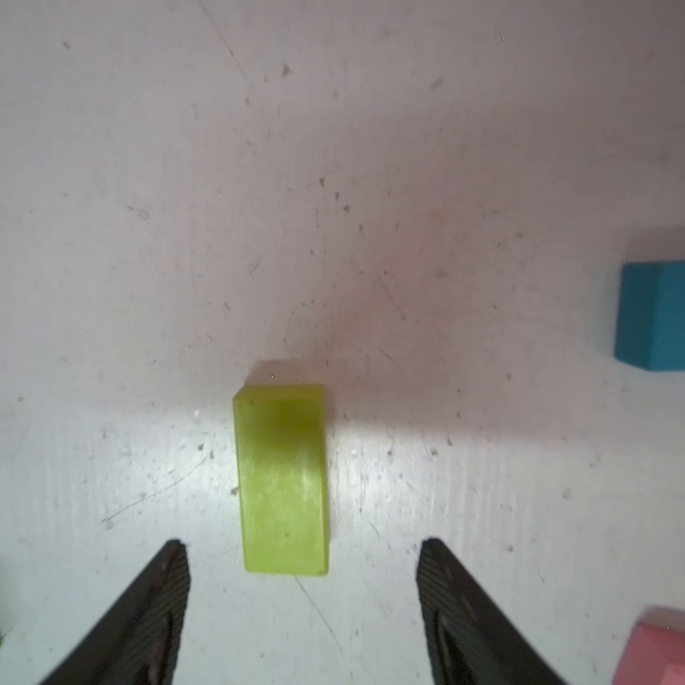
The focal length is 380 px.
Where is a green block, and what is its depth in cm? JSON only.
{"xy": [278, 412], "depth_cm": 12.6}
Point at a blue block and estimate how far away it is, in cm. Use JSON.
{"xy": [674, 310], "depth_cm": 10.9}
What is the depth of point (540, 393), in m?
0.131
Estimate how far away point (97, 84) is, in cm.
12.4
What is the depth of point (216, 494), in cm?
14.8
